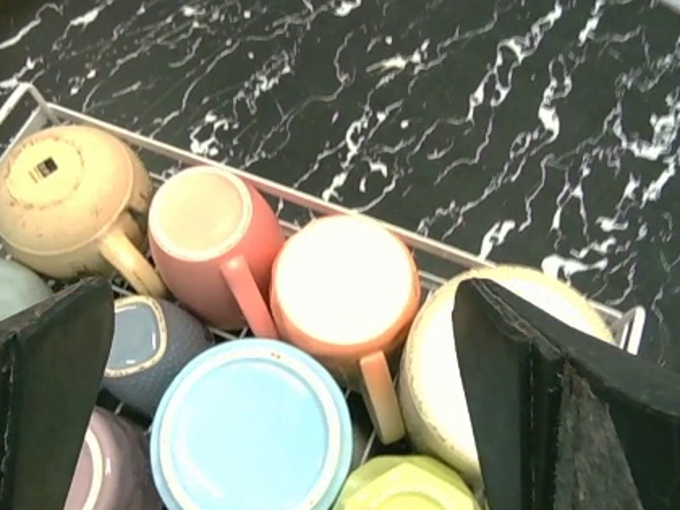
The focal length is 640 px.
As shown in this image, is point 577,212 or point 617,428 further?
point 577,212

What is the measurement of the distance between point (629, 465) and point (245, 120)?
1.641ft

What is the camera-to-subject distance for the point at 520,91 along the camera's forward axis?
548mm

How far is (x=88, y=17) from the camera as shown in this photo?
1.927 ft

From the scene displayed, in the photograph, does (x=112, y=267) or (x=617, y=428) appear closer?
(x=617, y=428)

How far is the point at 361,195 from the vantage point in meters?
0.51

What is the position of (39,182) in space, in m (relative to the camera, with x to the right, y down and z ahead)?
(-0.180, -0.043, 0.372)

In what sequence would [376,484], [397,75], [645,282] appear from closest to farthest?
[376,484] < [645,282] < [397,75]

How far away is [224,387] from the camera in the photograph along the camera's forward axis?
0.33m

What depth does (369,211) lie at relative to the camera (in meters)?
0.51

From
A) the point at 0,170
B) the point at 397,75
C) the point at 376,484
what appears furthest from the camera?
the point at 397,75

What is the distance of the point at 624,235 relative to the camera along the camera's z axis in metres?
0.50

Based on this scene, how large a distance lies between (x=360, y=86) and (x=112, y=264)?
0.907 feet

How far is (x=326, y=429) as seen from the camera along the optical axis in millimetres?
324

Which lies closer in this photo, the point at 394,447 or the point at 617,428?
the point at 617,428

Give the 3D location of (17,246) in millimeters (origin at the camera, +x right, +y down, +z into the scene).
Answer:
(-195, -5, 378)

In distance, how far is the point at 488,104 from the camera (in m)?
0.54

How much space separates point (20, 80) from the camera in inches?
22.16

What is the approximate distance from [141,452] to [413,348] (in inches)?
6.58

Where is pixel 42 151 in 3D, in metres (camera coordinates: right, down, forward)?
(-0.182, -0.063, 0.379)

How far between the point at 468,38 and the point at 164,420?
0.43m

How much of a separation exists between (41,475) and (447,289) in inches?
9.25

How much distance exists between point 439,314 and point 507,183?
9.23 inches
